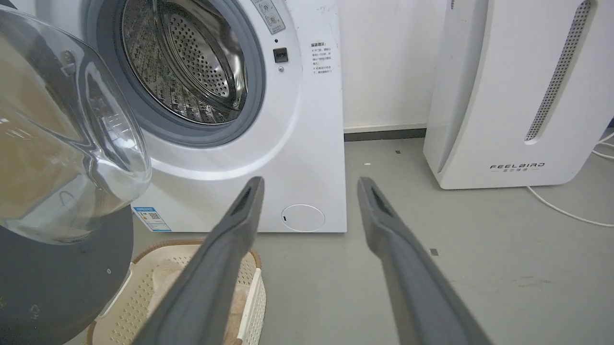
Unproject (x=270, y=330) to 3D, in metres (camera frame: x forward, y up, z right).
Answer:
(0.497, -0.345, -0.073)

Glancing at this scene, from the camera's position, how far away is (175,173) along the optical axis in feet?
1.851

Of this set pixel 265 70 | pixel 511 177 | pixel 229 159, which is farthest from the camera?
pixel 511 177

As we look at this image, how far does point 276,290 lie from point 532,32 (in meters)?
0.766

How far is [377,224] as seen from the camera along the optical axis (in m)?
0.086

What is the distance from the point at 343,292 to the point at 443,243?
29.2 cm

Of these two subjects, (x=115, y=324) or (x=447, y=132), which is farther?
(x=447, y=132)

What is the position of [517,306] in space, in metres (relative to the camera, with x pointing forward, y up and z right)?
(0.460, -0.281, 0.437)

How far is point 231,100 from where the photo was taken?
0.848 m

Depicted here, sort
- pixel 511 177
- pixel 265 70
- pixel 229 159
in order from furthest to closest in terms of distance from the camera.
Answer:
pixel 511 177 > pixel 229 159 > pixel 265 70

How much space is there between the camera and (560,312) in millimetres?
433

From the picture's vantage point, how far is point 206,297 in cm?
6.1

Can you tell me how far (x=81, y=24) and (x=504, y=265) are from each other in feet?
3.257

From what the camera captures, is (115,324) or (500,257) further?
(500,257)

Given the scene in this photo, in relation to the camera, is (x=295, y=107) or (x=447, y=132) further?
(x=447, y=132)

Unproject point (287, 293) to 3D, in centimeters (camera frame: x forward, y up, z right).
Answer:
(55.6, -29.5, -4.1)

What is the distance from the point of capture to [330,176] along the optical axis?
0.516 meters

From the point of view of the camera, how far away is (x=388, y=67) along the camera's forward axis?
829 millimetres

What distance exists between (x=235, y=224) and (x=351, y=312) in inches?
20.73

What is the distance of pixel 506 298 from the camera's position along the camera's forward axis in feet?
1.565

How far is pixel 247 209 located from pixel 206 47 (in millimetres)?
829

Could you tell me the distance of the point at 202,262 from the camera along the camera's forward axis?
69 mm

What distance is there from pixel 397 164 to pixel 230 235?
887mm
